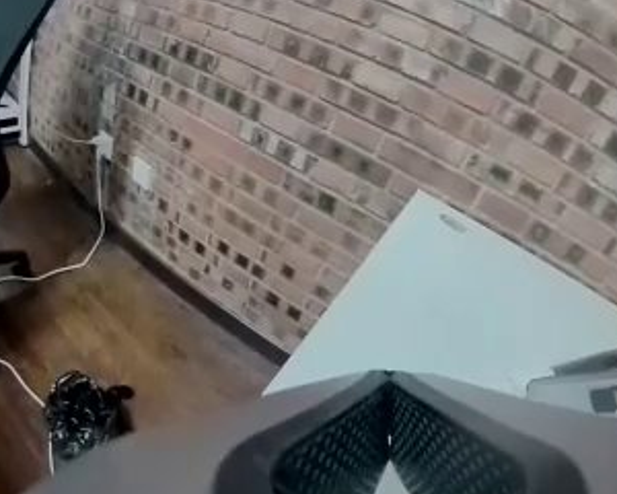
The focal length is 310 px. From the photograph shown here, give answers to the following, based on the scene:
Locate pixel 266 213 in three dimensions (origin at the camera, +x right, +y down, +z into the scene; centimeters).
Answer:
(-11.4, -9.0, 84.2)

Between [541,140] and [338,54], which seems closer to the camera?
[541,140]

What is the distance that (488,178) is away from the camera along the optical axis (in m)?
0.547

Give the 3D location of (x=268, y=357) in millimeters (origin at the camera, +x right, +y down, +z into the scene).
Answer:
(-144, 376, 1065)

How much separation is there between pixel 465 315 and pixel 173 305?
105.2cm

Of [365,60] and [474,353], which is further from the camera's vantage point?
[365,60]

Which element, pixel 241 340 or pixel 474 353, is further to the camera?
pixel 241 340

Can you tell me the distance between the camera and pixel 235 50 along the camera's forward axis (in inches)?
27.85

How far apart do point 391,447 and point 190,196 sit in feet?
3.179

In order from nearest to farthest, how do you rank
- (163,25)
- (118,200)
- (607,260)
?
(607,260)
(163,25)
(118,200)

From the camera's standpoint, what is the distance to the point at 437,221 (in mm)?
503

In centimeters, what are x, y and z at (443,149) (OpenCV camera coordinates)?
(27.0, -20.0, 57.0)

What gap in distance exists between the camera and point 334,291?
83.5cm

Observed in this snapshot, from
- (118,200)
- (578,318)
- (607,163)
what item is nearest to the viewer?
(578,318)

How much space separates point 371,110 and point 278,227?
39.1cm

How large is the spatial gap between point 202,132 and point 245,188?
206 millimetres

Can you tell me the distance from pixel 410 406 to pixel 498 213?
0.606 meters

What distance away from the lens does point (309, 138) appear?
0.703 meters

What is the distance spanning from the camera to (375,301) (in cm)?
28.1

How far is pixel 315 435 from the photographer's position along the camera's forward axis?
0.074 meters

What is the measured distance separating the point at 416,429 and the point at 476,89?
0.616 meters

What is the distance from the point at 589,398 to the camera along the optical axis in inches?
6.23

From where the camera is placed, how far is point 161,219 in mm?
1070
